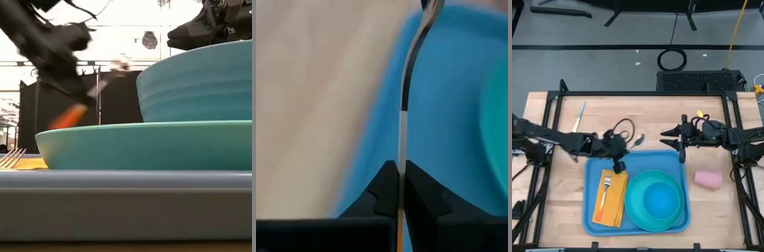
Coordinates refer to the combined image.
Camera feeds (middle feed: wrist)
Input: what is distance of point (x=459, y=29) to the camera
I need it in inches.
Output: The camera is 11 in from point (x=459, y=29).
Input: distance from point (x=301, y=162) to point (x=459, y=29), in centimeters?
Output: approx 25 cm
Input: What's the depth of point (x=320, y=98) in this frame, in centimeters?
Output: Point (x=320, y=98) sits about 24 cm away.
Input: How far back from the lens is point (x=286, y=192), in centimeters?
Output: I'd estimate 20 cm.
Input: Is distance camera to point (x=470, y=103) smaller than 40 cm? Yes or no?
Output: Yes
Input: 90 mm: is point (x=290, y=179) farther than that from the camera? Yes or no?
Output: Yes
